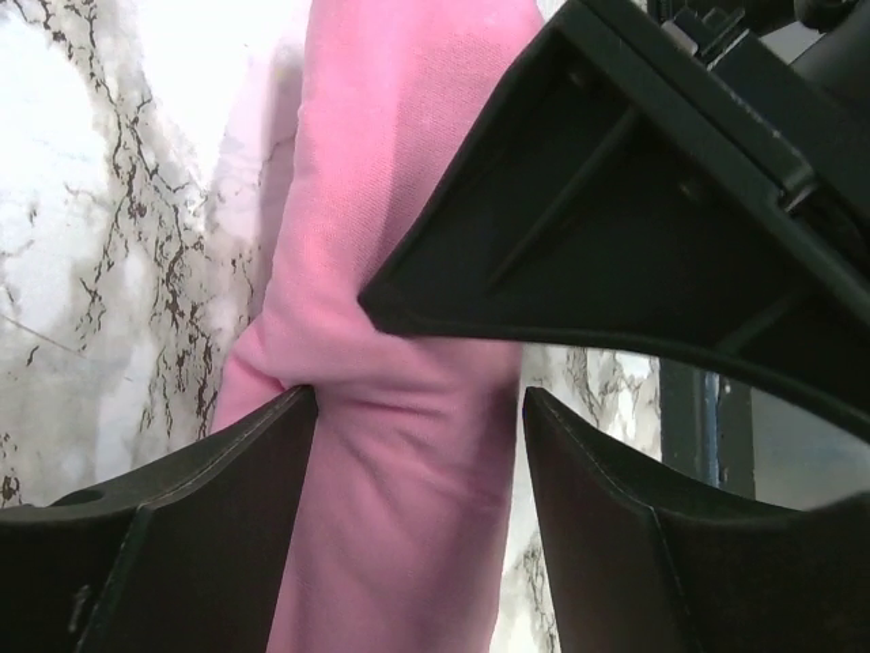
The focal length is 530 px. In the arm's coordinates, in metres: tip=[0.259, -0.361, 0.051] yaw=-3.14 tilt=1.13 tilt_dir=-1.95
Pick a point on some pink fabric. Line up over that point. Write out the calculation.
Pink fabric: at (394, 572)
Spot straight below the gripper: (415, 400)
Error right in the picture ≈ -0.006 m
Error up in the picture ≈ -0.045 m
Picture right, in the arm's axes = (cos(yaw), sin(yaw)) = (cos(-3.14), sin(-3.14)) = (-1.000, -0.002)
Picture up, in the arm's axes = (-sin(yaw), cos(yaw)) = (0.002, -1.000)
Move = error right × picture right + error up × picture up = -0.006 × (-1.000, -0.002) + (-0.045) × (0.002, -1.000) = (0.006, 0.045) m
New position = tip + move = (0.259, -0.361) + (0.006, 0.045) = (0.265, -0.316) m
Distance to move = √(0.006² + 0.045²) = 0.045 m
Lined up already (within 0.02 m)? 0.045 ≥ 0.02, so no
